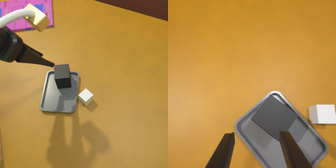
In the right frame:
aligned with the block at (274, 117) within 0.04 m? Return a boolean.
True
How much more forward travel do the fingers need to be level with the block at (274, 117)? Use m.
0.05 m
